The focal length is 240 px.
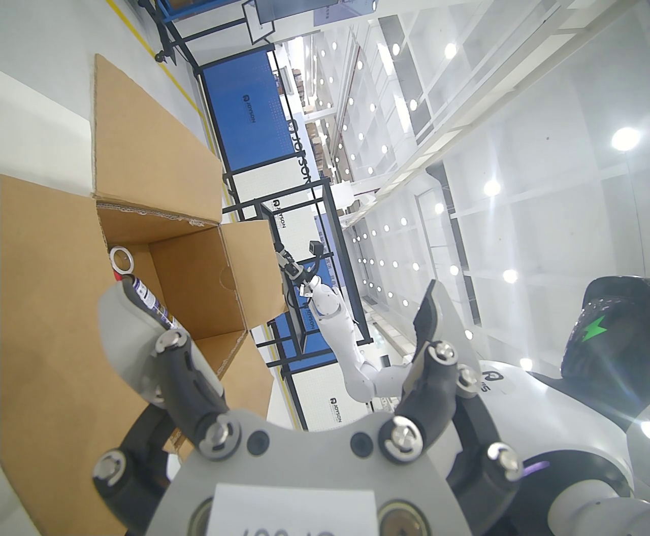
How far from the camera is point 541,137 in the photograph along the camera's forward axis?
3.657 m

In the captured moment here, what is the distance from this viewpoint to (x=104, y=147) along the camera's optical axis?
189 mm

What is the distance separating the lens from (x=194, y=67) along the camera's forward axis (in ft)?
9.241

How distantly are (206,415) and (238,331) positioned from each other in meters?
0.447

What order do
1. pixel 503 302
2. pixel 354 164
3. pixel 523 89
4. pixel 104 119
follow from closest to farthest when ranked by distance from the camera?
1. pixel 104 119
2. pixel 523 89
3. pixel 503 302
4. pixel 354 164

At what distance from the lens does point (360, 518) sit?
47 mm

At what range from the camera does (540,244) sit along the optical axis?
3.953m

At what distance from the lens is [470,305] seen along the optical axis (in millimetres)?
5276

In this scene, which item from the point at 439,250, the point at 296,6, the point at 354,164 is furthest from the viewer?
the point at 354,164

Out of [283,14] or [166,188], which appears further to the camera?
[283,14]

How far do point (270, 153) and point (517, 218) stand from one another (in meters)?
4.203

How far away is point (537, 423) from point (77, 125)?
834mm

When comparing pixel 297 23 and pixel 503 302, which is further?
pixel 503 302

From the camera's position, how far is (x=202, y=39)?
2585 mm

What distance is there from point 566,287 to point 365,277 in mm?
4263

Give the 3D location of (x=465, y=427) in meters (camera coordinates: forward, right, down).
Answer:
(0.073, 0.049, 0.049)

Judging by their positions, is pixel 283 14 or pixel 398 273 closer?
pixel 283 14

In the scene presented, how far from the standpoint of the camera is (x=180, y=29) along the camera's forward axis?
2.303 m

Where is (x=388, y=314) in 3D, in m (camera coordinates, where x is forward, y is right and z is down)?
(6.829, 2.185, 1.198)

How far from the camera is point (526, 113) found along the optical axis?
3.700 meters

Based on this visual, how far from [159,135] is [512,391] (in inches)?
23.98

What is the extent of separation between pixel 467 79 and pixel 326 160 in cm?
337.8

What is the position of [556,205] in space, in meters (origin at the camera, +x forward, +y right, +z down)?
(3.680, 3.978, -1.078)
